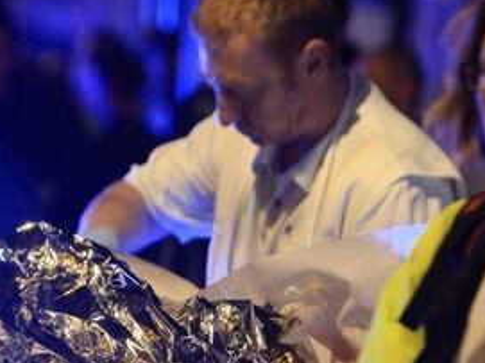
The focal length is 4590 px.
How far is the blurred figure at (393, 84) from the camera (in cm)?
1739.1
